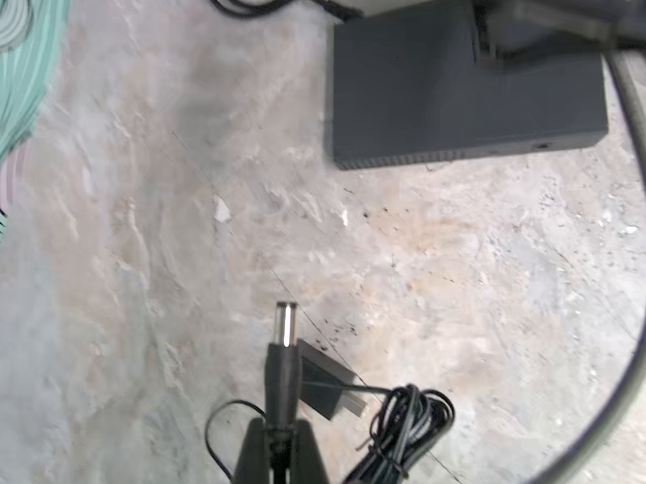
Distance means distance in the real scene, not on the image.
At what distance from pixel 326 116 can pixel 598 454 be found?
0.266m

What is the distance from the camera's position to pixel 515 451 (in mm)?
251

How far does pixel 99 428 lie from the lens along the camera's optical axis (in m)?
0.345

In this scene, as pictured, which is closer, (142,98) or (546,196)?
(546,196)

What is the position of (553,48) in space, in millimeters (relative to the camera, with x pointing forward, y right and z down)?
(150, 85, -69)

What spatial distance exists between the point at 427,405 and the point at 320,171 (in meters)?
0.204

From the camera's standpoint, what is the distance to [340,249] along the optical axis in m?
0.291

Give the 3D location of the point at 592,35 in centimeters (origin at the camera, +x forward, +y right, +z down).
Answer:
(11.9, 7.8, -5.8)

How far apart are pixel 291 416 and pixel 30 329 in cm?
44.5

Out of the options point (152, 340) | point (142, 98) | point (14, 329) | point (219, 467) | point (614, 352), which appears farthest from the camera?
point (14, 329)

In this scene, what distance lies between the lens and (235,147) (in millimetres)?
329

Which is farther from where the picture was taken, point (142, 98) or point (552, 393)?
point (142, 98)

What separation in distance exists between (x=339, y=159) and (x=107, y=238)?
0.854 ft

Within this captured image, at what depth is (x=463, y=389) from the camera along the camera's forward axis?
26.1cm

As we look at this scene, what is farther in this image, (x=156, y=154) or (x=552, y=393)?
(x=156, y=154)

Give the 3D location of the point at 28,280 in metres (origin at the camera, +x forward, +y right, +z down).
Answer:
(0.396, -0.345, 0.043)

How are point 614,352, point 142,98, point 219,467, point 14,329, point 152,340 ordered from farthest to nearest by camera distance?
point 14,329
point 142,98
point 152,340
point 219,467
point 614,352

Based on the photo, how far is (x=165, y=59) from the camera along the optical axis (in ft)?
1.198

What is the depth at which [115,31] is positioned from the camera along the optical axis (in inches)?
15.42

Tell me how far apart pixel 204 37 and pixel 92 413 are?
368 mm

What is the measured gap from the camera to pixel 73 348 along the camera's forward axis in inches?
14.36

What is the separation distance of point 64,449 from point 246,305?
250 mm

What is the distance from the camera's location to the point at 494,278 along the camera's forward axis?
26.2 cm
